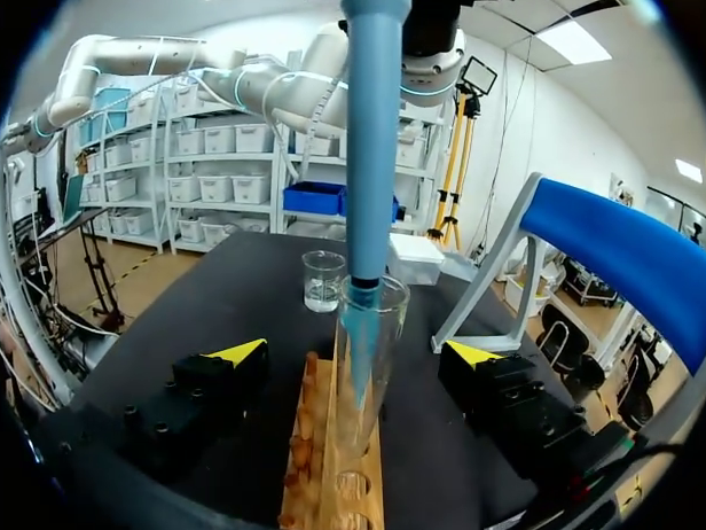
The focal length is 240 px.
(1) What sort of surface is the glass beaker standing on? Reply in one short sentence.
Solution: It is standing on a dark, flat tabletop.
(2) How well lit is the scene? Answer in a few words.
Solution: Brightly lit, with ceiling lights
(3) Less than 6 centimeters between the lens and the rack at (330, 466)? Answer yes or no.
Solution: no
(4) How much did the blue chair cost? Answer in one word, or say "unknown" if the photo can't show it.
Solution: Unknown
